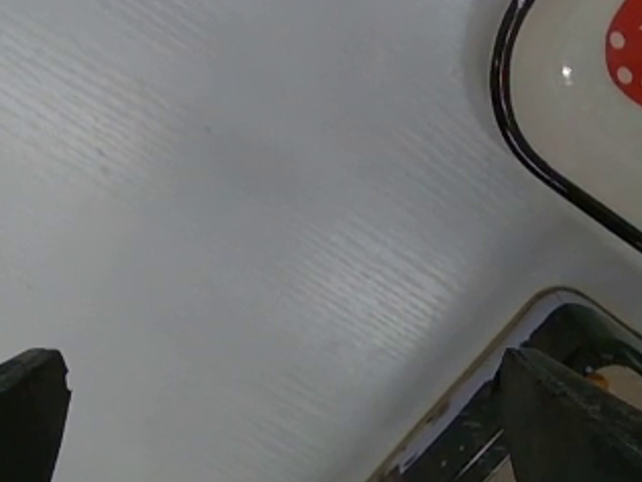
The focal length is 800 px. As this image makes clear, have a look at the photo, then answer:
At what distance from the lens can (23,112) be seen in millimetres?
272

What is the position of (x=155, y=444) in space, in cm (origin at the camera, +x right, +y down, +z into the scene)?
(-6.9, 8.4, 32.6)

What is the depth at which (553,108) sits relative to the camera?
27.3 centimetres

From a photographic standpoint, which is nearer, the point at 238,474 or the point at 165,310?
the point at 165,310

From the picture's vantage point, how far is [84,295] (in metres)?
0.299

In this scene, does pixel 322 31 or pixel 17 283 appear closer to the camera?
pixel 322 31

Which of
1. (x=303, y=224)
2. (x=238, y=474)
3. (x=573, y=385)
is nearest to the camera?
(x=573, y=385)

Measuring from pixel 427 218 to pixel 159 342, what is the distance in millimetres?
113

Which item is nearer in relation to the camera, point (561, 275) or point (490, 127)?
point (490, 127)

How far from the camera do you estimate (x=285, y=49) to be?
26.6 centimetres

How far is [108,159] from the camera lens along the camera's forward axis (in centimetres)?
27.9

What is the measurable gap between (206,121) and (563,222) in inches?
5.27

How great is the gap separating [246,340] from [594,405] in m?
0.211

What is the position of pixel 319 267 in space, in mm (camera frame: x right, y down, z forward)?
(0, 10, 297)

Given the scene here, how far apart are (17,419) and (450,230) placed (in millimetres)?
196

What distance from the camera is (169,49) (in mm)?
265

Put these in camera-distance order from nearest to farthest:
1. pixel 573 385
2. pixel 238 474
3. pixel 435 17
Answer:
pixel 573 385
pixel 435 17
pixel 238 474

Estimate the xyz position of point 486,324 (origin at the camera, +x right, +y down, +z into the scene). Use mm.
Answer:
(64, 32, 308)

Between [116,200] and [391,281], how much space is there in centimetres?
10.5

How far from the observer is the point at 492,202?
0.948ft

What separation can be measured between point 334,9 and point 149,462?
0.645ft

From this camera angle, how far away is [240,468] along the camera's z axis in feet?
1.087

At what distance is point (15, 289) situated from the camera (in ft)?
0.975
